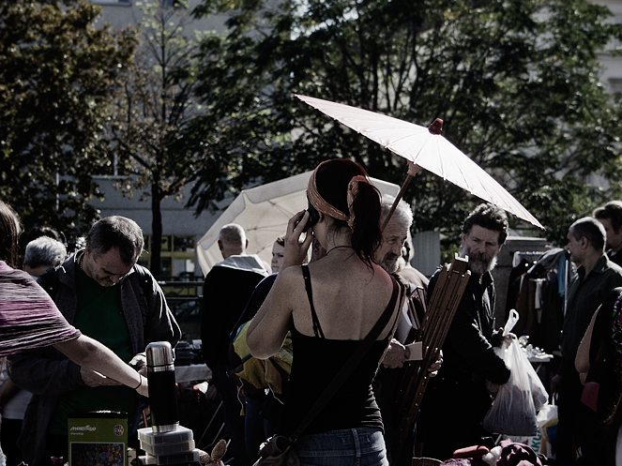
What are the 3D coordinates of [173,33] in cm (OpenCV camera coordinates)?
(-434, -630, 2697)

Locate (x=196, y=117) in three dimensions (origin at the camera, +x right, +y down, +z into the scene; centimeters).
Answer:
(-239, -242, 1792)

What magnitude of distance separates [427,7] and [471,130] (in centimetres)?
314

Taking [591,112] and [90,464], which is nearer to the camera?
[90,464]

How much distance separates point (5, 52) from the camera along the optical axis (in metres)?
16.6

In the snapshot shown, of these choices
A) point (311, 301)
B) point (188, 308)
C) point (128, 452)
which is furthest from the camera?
point (188, 308)

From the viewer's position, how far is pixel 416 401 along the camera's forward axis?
14.1ft

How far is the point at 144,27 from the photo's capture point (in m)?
28.4

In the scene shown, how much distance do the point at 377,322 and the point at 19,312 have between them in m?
1.18

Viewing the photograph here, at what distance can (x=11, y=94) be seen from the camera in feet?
54.0

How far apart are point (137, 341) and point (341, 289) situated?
1.80 meters

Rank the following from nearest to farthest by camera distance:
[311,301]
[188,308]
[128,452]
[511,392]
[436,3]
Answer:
[311,301], [128,452], [511,392], [188,308], [436,3]

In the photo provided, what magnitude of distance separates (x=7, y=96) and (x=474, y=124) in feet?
30.3

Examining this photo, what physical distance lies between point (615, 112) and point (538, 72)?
2123 mm

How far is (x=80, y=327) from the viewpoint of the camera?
13.4ft

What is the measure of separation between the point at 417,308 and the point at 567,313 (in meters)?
1.26

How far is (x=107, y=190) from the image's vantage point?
98.6 feet

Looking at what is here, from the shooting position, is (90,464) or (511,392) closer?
(90,464)

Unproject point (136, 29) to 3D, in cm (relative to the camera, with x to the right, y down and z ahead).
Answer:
(-439, -513, 2161)

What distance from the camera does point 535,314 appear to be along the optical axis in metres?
7.35

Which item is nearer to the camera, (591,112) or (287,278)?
(287,278)

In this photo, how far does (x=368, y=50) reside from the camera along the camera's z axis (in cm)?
1756

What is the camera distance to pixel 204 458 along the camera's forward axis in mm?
3533
